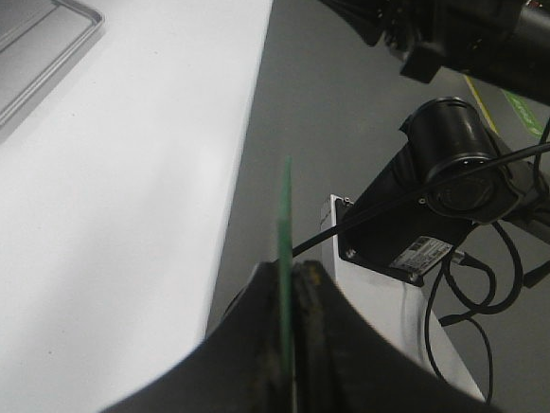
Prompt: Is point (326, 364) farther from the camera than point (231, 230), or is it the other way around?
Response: point (231, 230)

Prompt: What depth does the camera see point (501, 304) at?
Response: ~40 cm

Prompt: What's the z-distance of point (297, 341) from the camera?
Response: ~10 cm

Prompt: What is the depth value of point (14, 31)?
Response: ~43 cm

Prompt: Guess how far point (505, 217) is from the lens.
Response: ~40 cm

